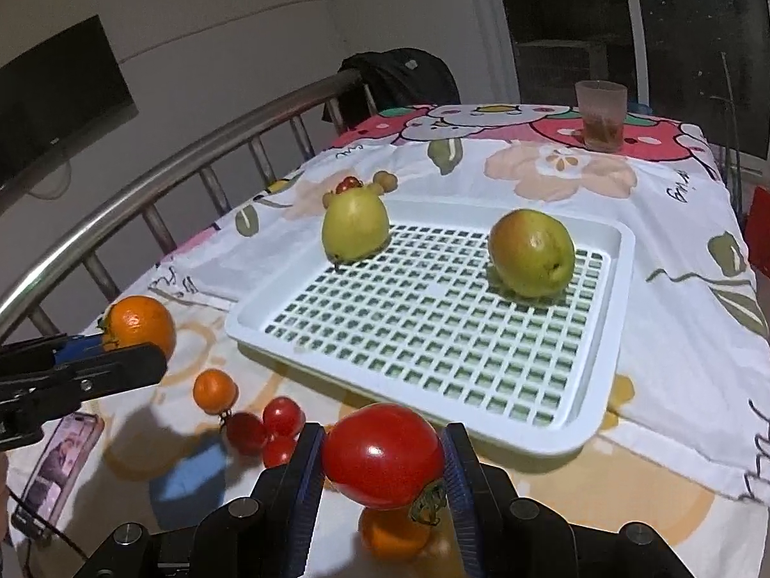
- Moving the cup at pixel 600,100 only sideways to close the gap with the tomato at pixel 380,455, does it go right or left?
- left
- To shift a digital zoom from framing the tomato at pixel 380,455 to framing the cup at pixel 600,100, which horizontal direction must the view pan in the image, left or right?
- right
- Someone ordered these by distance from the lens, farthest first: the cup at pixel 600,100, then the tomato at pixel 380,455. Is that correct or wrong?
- correct
